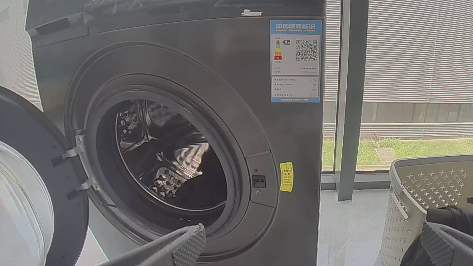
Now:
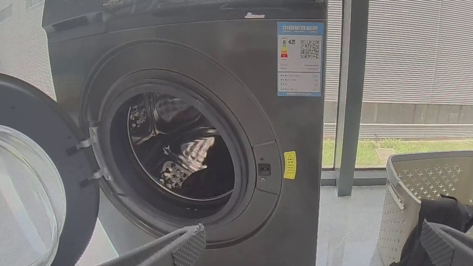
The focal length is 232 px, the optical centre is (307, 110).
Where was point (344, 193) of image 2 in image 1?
[345, 198]
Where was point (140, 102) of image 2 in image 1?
[130, 107]
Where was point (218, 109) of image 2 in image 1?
[206, 116]
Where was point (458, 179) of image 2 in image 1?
[464, 184]
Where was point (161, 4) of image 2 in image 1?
[143, 3]
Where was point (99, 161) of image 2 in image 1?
[87, 171]
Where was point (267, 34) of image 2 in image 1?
[260, 33]
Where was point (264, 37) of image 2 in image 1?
[257, 37]
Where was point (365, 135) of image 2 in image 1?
[365, 136]
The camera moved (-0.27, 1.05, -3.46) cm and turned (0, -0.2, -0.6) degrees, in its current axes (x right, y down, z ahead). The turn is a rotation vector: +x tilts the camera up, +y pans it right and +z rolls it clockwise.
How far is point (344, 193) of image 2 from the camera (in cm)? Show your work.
In image 1: (345, 198)
Lens distortion: small
With the camera's turn undone = (345, 198) rotated by (0, 0.2, 0.6) degrees = (345, 198)
Parallax in y = 198 - 193 = 5 px, too small to triangulate
Estimated depth ≈ 104.3 cm
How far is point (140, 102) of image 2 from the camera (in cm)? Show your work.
In image 1: (130, 107)
Lens distortion: too large to triangulate
Estimated depth ≈ 44.0 cm
